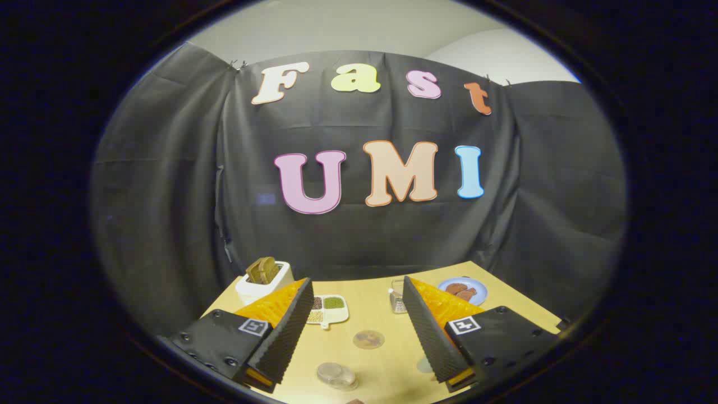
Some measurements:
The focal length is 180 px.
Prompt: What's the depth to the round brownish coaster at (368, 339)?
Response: I'd estimate 0.374 m.

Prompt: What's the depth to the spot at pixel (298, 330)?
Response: I'd estimate 0.085 m.

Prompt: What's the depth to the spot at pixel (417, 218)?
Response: I'd estimate 0.799 m.

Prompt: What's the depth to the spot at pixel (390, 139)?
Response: I'd estimate 0.732 m.

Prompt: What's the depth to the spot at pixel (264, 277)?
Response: I'd estimate 0.416 m.

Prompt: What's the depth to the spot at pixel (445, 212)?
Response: I'd estimate 0.814 m.

